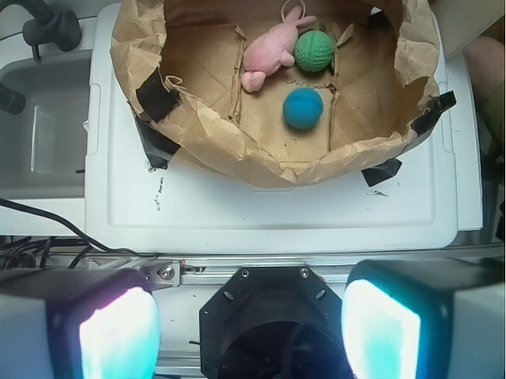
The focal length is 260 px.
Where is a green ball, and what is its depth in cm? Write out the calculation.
Position in the image: (314, 51)
Opposite edges: (314, 29), (314, 72)
Size in the image = 72 − 29 = 43 px
True size ≈ 4.1 cm
Depth = focal length × true size / size in the image = 260 × 4.1 / 43 = 24.8 cm
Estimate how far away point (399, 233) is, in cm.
27.4
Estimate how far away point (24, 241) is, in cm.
28.9
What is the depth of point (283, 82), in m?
0.289
